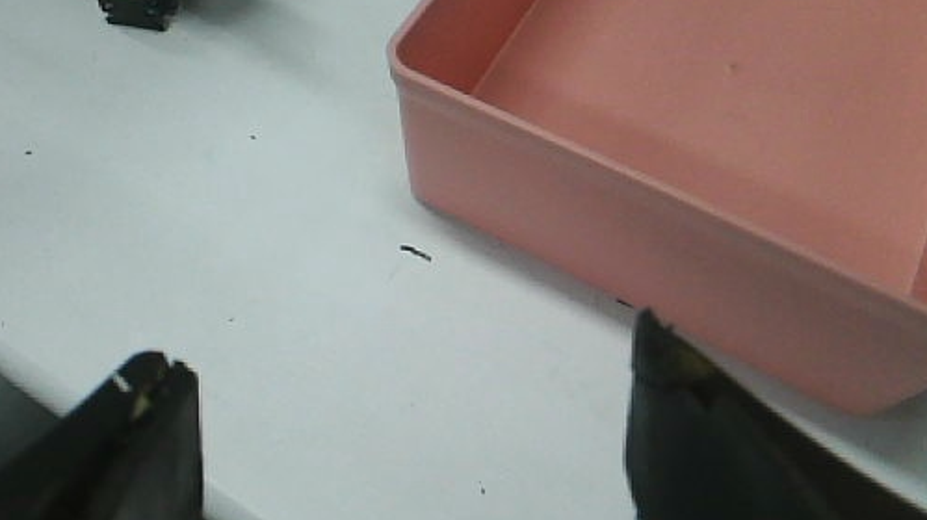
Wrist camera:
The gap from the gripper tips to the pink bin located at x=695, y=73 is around 15.5 inches.
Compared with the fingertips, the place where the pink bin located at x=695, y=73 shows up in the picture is higher.
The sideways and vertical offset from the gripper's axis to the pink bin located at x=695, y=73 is 5.9 inches to the right and 2.0 inches down.
